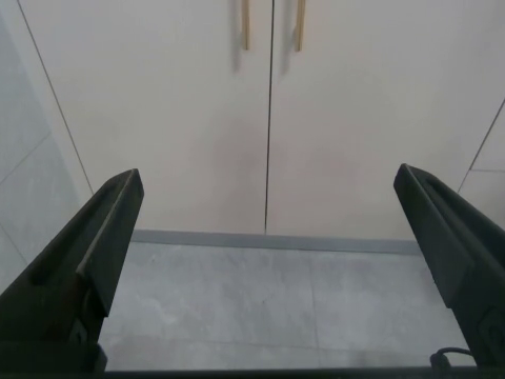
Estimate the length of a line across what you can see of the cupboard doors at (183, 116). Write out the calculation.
True size ≈ 39.2 cm
Endpoints: (65, 116), (267, 116)
Apparent size = 267 - 65 = 202 px
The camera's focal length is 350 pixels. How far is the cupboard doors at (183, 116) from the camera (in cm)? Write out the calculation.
Distance = focal length × true size / apparent size = 350 × 39.2 / 202 = 67.9 cm
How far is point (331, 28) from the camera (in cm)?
54.2
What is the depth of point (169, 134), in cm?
69.0
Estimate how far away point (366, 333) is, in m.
0.817
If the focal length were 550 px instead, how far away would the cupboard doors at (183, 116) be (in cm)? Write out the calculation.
Distance = focal length × true size / apparent size = 550 × 39.2 / 202 = 106.7 cm
